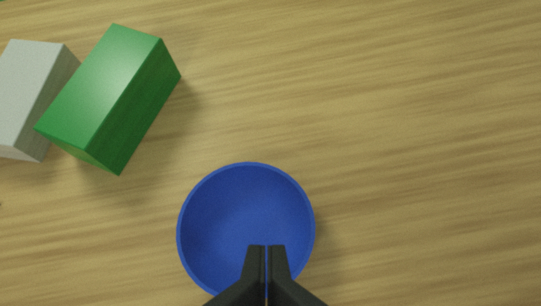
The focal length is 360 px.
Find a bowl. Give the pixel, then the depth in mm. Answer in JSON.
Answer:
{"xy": [241, 221], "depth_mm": 279}

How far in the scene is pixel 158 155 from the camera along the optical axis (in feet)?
1.026

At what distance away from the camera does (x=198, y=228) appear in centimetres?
27.1

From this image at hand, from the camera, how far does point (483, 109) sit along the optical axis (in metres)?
0.304

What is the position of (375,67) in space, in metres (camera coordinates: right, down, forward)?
(0.095, -0.078, 0.330)

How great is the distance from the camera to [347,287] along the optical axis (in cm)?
25.8

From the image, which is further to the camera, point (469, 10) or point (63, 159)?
point (469, 10)

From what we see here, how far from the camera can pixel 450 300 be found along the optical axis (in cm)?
24.9

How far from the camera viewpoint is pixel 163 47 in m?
0.302

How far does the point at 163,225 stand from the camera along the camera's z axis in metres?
0.287

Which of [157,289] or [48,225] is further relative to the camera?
[48,225]

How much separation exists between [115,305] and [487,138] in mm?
314

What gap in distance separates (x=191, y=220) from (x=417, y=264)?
0.166 metres

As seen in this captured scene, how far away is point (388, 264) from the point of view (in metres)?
0.261

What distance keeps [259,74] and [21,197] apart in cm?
23.1

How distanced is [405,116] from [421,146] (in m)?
0.030

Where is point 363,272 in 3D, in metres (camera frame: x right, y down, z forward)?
(0.066, 0.086, 0.261)

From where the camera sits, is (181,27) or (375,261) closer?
(375,261)

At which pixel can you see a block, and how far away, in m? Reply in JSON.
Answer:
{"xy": [111, 99], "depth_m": 0.274}
